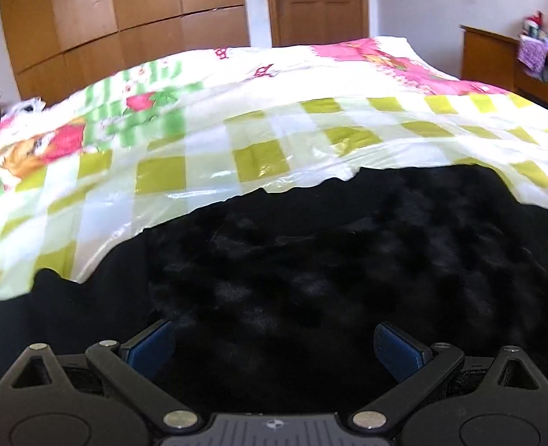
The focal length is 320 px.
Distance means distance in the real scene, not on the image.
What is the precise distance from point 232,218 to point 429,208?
0.174 meters

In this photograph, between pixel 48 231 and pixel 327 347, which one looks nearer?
pixel 327 347

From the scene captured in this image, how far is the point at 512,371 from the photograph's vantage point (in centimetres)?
7.1

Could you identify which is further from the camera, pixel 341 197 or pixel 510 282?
pixel 341 197

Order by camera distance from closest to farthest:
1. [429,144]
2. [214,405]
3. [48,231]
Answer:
[214,405] < [48,231] < [429,144]

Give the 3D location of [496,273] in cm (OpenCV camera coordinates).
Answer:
(16.8, 3.4, 19.8)

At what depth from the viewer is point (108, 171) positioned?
0.365 meters

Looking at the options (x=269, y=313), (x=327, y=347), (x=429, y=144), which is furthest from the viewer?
(x=429, y=144)

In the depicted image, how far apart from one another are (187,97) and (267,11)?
2.280 meters

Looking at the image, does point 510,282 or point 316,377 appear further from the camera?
point 510,282

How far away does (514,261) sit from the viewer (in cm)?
20.3

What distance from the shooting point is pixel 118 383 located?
0.219 ft

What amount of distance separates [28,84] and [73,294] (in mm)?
2269

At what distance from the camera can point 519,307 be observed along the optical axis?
171 mm

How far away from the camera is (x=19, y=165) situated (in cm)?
42.7

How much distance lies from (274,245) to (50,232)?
23.4cm

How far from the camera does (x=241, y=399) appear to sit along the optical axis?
0.157 metres

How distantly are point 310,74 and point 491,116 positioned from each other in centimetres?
32.9

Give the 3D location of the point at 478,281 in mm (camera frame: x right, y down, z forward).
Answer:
(148, 40, 196)

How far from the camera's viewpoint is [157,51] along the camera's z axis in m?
1.755

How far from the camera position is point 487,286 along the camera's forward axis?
19.1cm

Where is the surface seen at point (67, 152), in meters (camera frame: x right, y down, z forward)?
(-0.325, -0.118, 0.427)

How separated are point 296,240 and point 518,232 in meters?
0.197
